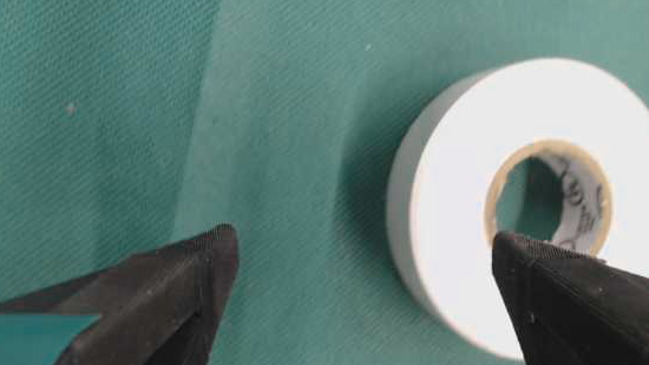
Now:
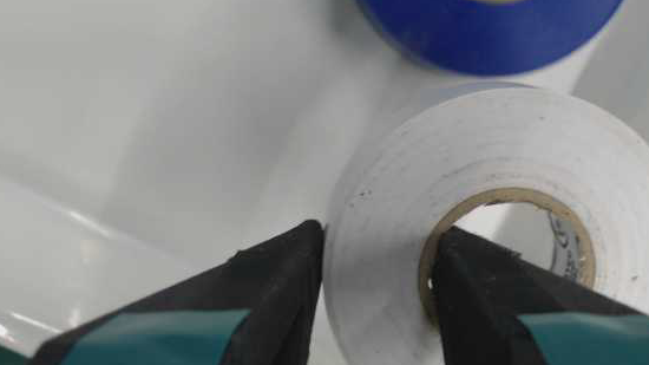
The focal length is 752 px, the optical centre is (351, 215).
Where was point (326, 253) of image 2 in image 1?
moved
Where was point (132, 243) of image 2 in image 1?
out of view
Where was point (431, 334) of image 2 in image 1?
moved
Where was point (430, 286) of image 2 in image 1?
moved
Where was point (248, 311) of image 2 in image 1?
on the gripper
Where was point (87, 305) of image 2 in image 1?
out of view
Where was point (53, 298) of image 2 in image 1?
out of view
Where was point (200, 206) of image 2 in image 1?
out of view
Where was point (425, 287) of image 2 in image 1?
moved
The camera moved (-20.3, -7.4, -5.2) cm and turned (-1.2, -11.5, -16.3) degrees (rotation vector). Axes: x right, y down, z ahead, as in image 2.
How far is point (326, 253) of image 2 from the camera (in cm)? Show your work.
Match in image 1: it moved, so can't triangulate
Depth ≈ 13.9 cm
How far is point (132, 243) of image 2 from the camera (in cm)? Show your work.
Match in image 1: out of view, so can't triangulate
Depth ≈ 20.9 cm
